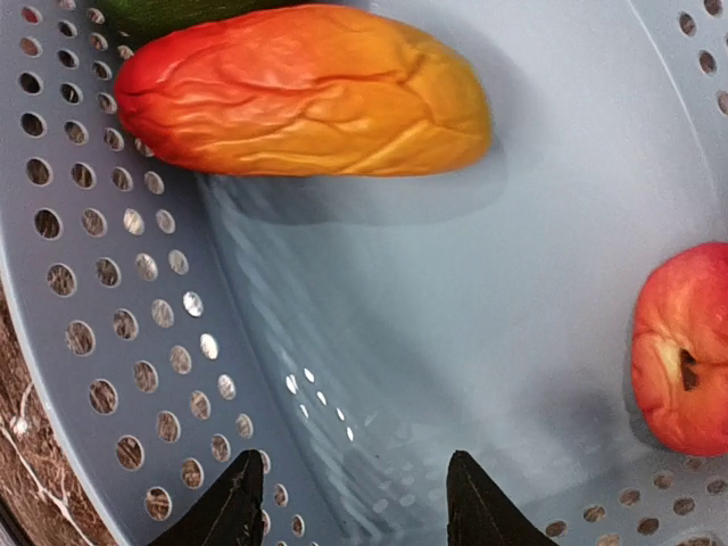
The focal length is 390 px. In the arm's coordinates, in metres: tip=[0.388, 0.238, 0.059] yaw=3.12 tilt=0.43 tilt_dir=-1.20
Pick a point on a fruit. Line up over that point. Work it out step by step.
Fruit: at (307, 90)
Going straight down, the gripper lands at: (375, 413)
Error right in the image: about -0.011 m
Error up in the image: about 0.099 m
Image right, in the arm's axes = (cos(yaw), sin(yaw)) = (cos(3.12), sin(3.12)) = (-1.000, 0.022)
Image up, in the arm's axes = (-sin(yaw), cos(yaw)) = (-0.022, -1.000)
Move = error right * image right + error up * image up = -0.011 * (-1.000, 0.022) + 0.099 * (-0.022, -1.000) = (0.009, -0.099) m
New position = tip + move = (0.388, 0.238) + (0.009, -0.099) = (0.397, 0.139) m
Length of the move = sqrt(0.009^2 + (-0.099)^2) = 0.099 m
Lined up already (within 0.02 m)? 0.099 >= 0.02, so no
